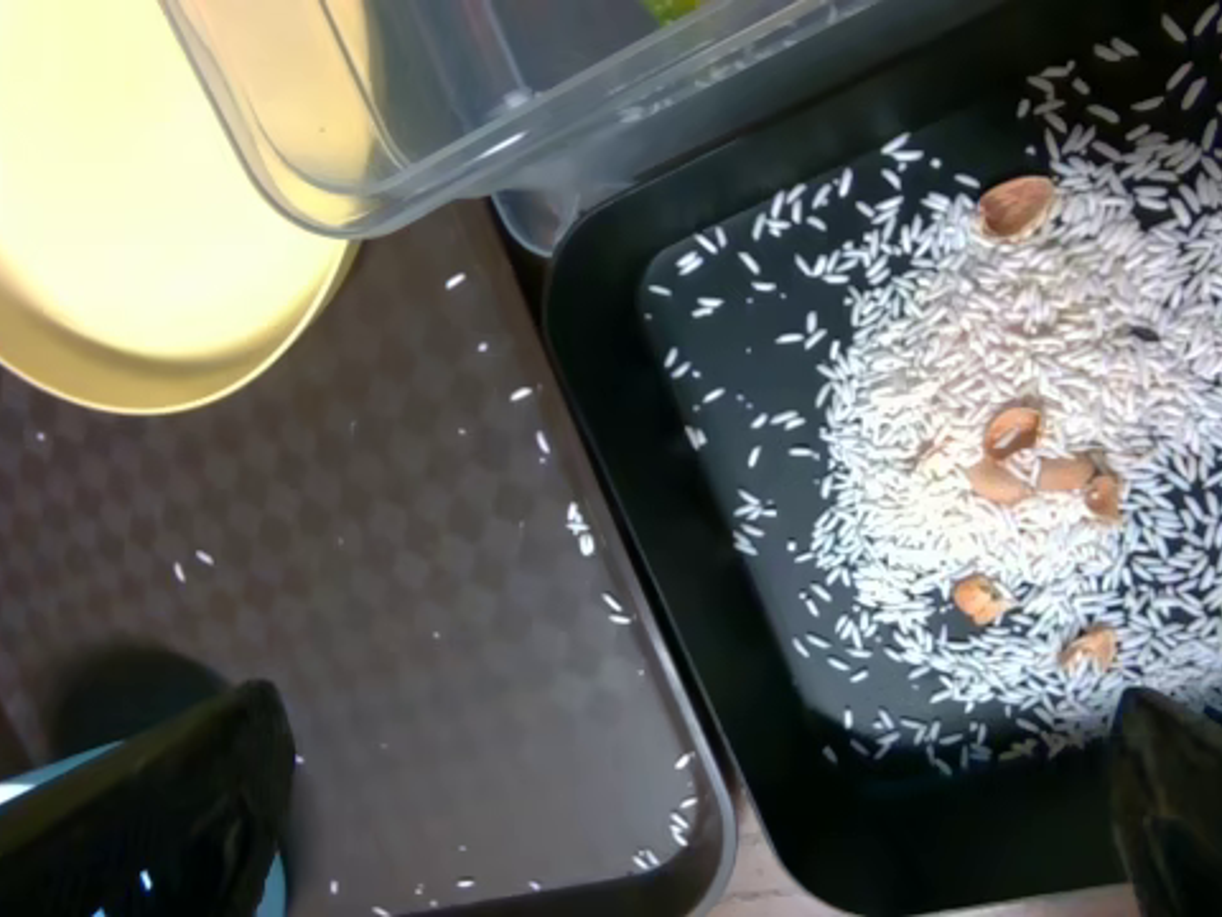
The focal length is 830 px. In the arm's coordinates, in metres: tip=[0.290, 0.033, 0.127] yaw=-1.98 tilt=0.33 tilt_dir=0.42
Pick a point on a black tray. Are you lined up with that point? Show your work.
Black tray: pixel (902, 844)
Going straight down, the gripper lands at: (810, 483)
Gap right in the image ≈ 0.030 m
Gap up in the image ≈ -0.094 m
Image right, in the arm's axes = (cos(yaw), sin(yaw)) = (cos(-1.98), sin(-1.98)) = (-0.398, -0.917)
Image up, in the arm's axes = (-sin(yaw), cos(yaw)) = (0.917, -0.398)
Move = gap right × image right + gap up × image up = 0.030 × (-0.398, -0.917) + (-0.094) × (0.917, -0.398) = (-0.098, 0.010) m
Goal = tip + move = (0.290, 0.033) + (-0.098, 0.010) = (0.192, 0.043) m
Distance to move = √((-0.098)² + 0.010²) = 0.099 m
Lined up (within 0.02 m)? 0.099 ≥ 0.02, so no
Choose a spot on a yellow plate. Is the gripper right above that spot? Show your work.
Yellow plate: pixel (103, 253)
Going straight down, the gripper lands at: (810, 483)
Gap right in the image ≈ -0.226 m
Gap up in the image ≈ 0.061 m
Image right, in the arm's axes = (cos(yaw), sin(yaw)) = (cos(-1.98), sin(-1.98)) = (-0.398, -0.917)
Image up, in the arm's axes = (-sin(yaw), cos(yaw)) = (0.917, -0.398)
Move = gap right × image right + gap up × image up = -0.226 × (-0.398, -0.917) + 0.061 × (0.917, -0.398) = (0.146, 0.183) m
Goal = tip + move = (0.290, 0.033) + (0.146, 0.183) = (0.436, 0.216) m
Distance to move = √(0.146² + 0.183²) = 0.234 m
Lined up (within 0.02 m)? 0.234 ≥ 0.02, so no
